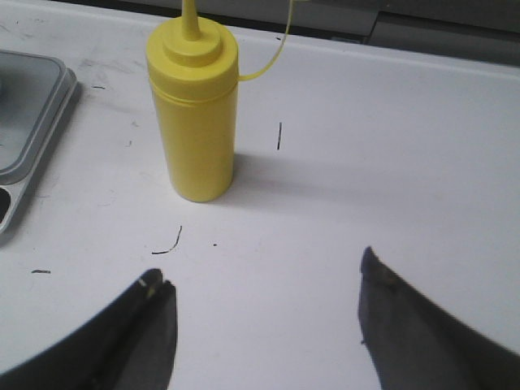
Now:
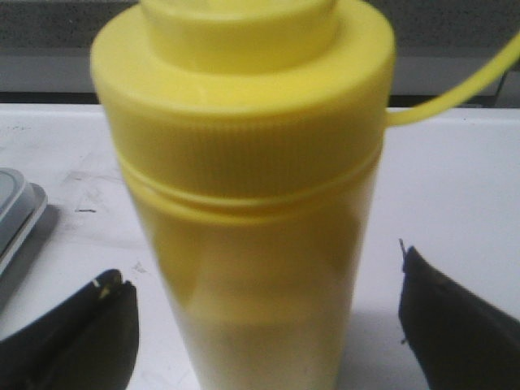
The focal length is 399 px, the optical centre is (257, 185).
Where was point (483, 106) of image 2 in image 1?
[360, 42]
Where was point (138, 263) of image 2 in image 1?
[134, 121]
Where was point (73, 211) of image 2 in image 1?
[90, 87]
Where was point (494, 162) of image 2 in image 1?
[349, 82]
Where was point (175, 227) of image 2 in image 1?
[166, 105]
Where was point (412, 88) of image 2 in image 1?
[316, 23]
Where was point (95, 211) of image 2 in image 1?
[104, 88]
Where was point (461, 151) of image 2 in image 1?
[333, 73]
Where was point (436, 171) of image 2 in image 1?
[314, 84]
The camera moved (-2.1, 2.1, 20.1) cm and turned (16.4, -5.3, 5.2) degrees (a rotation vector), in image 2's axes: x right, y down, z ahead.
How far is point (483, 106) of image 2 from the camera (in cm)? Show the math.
In image 1: (360, 42)
Lens distortion: small
Without the rotation = (360, 42) rotated by (-16.4, 5.3, -5.2) degrees = (385, 150)
Shift in x = 385 - 483 = -98 px
Pixels from centre = 385 - 257 = 128 px
Depth = (focal length * move right - pixels from centre * move ahead) / shift = (399 * (-2.1) - 128 * 20.1) / (-98) = (-837.9 - 2572.8) / (-98) = -3410.7 / (-98) = 34.8 cm
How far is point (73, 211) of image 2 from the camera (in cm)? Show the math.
In image 1: (90, 87)
Lens distortion: small
Without the rotation = (90, 87) rotated by (-16.4, 5.3, -5.2) degrees = (133, 217)
Shift in x = 133 - 73 = 60 px
Pixels from centre = 133 - 257 = -124 px
Depth = (focal length * move right - pixels from centre * move ahead) / shift = (399 * (-2.1) - (-124) * 20.1) / 60 = (-837.9 - (-2492.4)) / 60 = 1654.5 / 60 = 27.6 cm
